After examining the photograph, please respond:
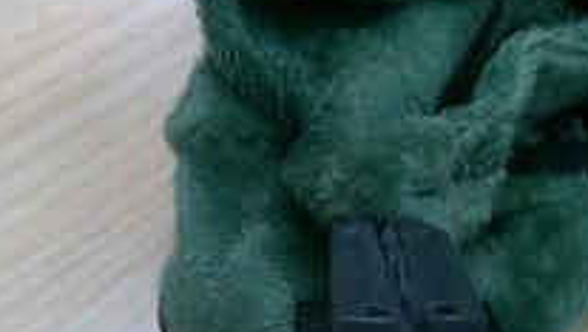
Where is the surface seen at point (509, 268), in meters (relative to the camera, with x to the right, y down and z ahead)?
(0.049, 0.023, 0.135)

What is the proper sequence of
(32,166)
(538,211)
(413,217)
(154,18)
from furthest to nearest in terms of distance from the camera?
(154,18)
(32,166)
(538,211)
(413,217)

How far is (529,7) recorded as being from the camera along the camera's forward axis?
0.457ft

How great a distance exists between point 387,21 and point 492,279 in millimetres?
61

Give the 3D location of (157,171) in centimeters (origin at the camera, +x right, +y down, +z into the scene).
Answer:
(-3.9, 0.2, 18.0)

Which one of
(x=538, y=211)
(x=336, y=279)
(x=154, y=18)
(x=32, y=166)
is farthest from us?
(x=154, y=18)

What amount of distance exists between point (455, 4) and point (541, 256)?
2.29 inches

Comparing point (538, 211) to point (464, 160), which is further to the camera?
point (538, 211)

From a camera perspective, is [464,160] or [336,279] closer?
[336,279]

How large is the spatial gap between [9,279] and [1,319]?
1.1 cm

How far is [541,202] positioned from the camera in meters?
0.138

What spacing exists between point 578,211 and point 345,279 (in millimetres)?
77

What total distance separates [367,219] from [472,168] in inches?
0.92

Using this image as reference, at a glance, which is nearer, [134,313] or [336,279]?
[336,279]

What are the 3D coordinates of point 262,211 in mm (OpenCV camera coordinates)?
(-6, 9, 118)

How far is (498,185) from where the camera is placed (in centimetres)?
13.5

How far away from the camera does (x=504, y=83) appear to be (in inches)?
4.47

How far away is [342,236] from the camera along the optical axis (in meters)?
0.098

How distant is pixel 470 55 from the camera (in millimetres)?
134

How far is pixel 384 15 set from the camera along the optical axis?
126mm

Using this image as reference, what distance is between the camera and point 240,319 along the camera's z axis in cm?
10.7

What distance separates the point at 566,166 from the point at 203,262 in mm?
86

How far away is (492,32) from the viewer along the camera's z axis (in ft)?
0.448
